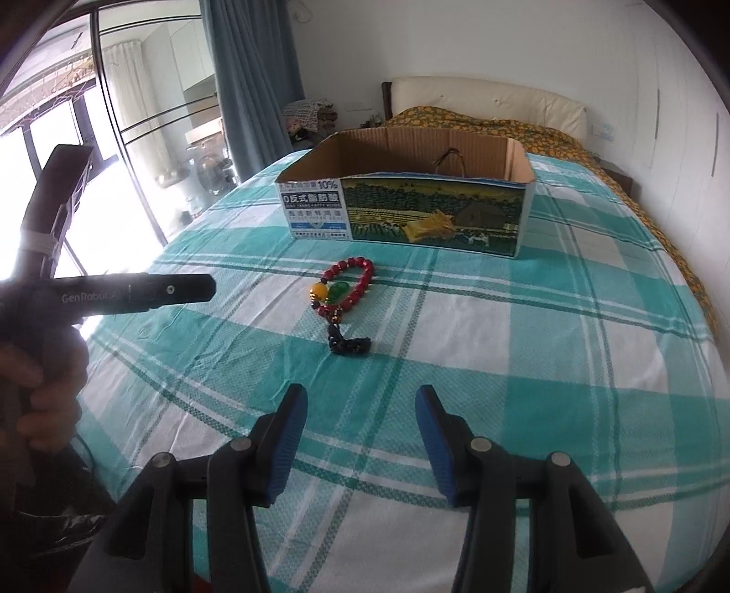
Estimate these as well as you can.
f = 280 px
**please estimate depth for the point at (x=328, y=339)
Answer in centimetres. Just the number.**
21.7

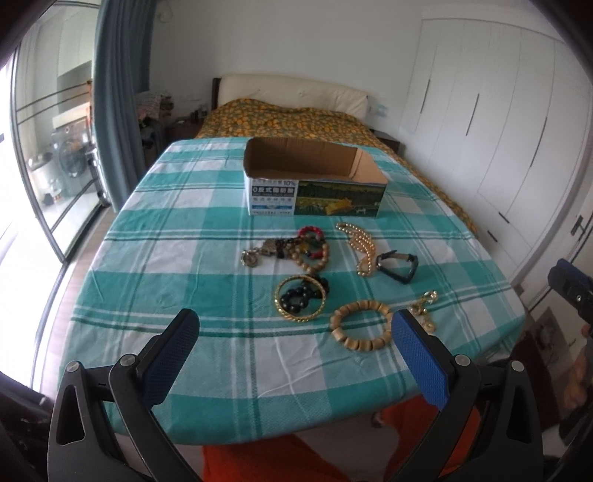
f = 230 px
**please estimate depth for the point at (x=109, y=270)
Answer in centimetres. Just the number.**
25.6

